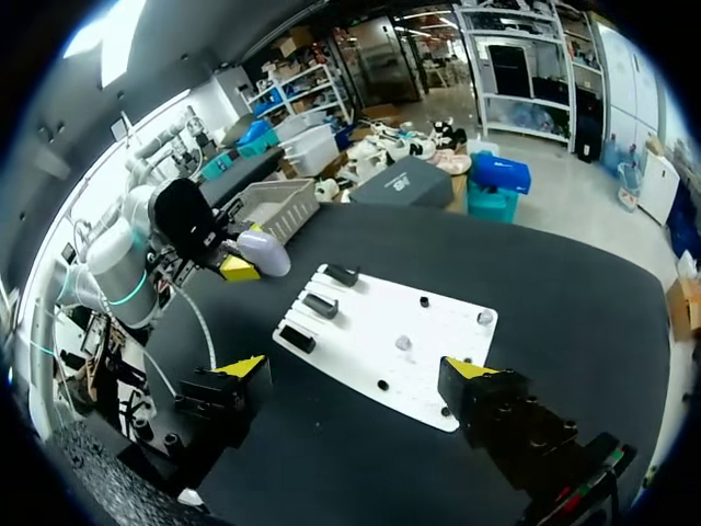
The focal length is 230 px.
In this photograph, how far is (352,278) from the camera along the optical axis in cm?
34.3

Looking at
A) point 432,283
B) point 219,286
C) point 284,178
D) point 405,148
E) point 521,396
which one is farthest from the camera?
point 284,178

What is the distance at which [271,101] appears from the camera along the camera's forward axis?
3.26m

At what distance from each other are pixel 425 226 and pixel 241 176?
51.26 inches

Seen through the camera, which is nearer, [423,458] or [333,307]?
[423,458]

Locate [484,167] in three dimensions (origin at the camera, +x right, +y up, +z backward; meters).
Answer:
(0.698, 0.584, -1.010)

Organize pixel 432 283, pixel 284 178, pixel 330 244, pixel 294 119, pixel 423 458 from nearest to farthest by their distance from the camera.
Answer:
pixel 423 458 → pixel 432 283 → pixel 330 244 → pixel 284 178 → pixel 294 119

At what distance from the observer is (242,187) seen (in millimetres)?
1202

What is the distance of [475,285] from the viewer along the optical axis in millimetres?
295

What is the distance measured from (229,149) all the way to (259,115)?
1032 mm

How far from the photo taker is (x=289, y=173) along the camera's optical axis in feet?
6.11

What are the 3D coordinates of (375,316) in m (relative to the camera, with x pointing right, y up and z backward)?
(0.027, -0.056, -0.313)

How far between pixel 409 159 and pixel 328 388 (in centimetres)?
82.5

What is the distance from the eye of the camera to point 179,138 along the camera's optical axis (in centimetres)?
120.8

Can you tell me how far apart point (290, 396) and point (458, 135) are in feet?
4.43

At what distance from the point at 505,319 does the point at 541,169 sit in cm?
227.0

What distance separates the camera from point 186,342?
43.1 centimetres

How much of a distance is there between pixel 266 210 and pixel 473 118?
3558 mm

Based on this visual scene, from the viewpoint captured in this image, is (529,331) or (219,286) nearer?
(529,331)

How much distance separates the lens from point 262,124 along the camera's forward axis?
1.82 m

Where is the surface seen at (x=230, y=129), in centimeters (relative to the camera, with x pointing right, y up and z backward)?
(-225.0, 262.0, -311.3)

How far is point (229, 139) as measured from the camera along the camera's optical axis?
3.16m

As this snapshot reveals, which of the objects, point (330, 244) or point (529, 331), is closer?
point (529, 331)
